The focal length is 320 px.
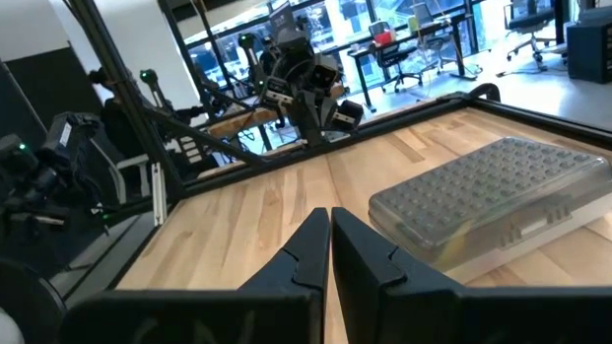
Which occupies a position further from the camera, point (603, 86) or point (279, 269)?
point (603, 86)

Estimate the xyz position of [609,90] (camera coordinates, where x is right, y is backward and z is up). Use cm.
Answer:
(223.7, -235.5, 60.3)

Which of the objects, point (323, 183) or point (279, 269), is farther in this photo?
point (323, 183)

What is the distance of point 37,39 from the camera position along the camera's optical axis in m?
2.31

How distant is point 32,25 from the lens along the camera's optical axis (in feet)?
7.51

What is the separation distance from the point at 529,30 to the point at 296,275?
432.8 cm

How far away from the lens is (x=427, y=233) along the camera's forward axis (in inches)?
11.06

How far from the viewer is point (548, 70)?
10.345 ft

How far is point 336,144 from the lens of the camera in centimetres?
76.0

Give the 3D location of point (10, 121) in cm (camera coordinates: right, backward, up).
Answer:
(-191.5, -204.7, 32.6)

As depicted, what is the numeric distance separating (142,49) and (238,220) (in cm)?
315.6

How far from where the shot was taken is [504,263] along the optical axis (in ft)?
0.97

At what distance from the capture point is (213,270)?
0.45 meters

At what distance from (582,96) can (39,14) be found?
407.3 centimetres

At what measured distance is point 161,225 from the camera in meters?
0.68

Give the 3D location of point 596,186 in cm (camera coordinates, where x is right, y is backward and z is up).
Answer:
(26.8, -29.5, -1.4)

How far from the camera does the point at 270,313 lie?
1.32 inches

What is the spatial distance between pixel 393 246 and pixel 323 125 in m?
0.48

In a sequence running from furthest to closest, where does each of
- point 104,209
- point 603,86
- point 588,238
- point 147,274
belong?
point 603,86, point 104,209, point 147,274, point 588,238

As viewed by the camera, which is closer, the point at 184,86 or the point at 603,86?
the point at 603,86

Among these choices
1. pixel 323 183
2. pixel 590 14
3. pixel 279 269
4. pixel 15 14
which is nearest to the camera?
pixel 279 269

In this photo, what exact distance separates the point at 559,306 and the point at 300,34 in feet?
1.99

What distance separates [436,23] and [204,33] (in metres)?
2.52
